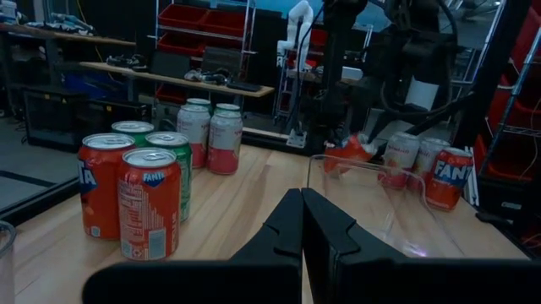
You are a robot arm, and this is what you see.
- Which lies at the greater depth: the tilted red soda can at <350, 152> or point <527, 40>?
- Point <527, 40>.
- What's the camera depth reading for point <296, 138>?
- Around 81.8 centimeters.
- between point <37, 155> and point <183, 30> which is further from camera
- Point <183, 30>.
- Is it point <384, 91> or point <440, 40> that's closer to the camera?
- Point <440, 40>.
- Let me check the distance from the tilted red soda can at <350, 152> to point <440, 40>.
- Around 25.3 centimeters.
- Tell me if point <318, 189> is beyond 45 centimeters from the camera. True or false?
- True.
